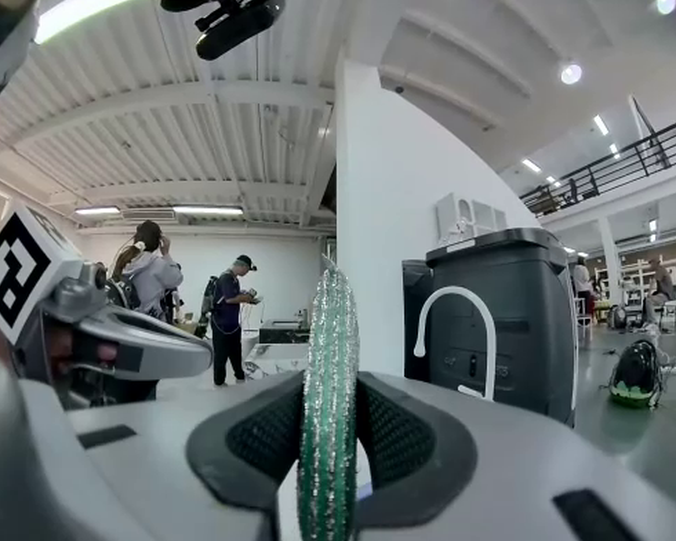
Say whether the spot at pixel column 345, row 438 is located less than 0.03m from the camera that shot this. no
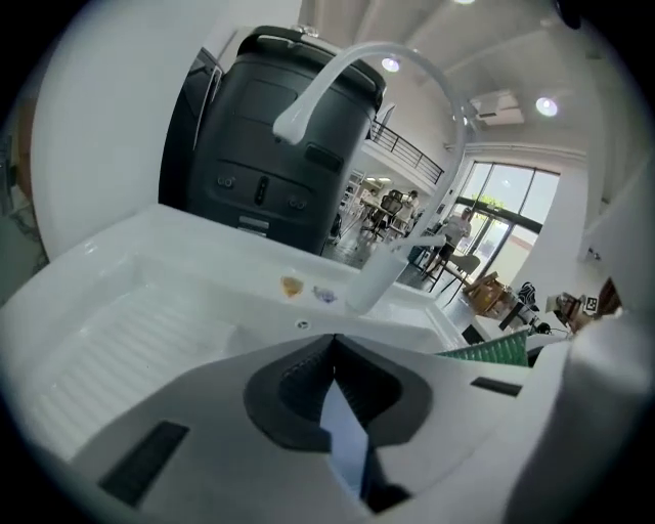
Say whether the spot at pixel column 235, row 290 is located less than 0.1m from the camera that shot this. no
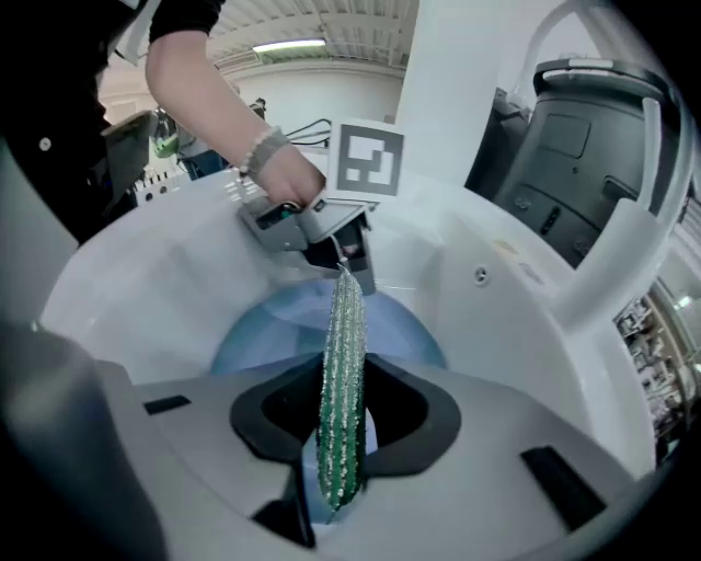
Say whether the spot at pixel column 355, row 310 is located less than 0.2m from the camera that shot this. yes
